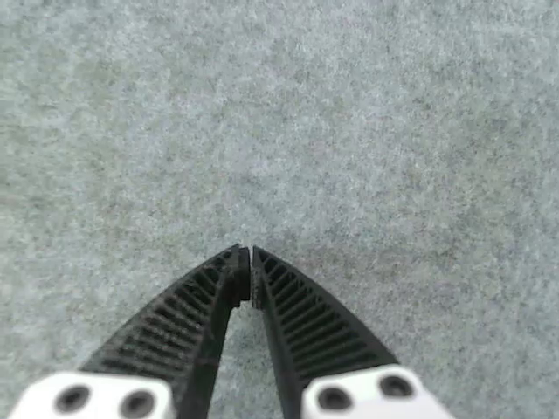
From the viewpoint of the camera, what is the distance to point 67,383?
75 mm

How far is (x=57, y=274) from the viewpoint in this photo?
131 millimetres

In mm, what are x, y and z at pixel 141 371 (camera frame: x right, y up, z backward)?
(-27, -34, -82)

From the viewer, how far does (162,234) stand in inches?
5.31

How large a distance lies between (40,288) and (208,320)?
2.69 inches

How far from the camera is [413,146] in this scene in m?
0.14

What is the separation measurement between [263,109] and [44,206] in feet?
0.26

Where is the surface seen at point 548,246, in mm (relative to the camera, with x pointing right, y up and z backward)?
(102, -15, -148)

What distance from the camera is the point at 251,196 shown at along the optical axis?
13.9 centimetres

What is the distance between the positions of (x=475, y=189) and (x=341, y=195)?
5.0 centimetres

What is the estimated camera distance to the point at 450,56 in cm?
14.9

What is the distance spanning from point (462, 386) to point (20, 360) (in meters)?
0.15

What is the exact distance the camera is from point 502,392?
14.3cm

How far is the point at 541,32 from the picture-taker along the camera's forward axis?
154 millimetres

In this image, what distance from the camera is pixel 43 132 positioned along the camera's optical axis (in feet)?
0.44

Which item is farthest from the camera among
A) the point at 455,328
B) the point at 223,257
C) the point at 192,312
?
the point at 455,328

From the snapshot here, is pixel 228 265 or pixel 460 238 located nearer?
pixel 228 265

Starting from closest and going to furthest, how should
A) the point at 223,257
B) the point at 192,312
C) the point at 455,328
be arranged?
1. the point at 192,312
2. the point at 223,257
3. the point at 455,328

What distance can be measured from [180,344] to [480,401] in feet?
0.38

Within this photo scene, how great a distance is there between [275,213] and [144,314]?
5.9cm

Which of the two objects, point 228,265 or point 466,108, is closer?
point 228,265

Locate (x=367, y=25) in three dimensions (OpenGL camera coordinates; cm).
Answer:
(3.4, 6.6, -14.7)
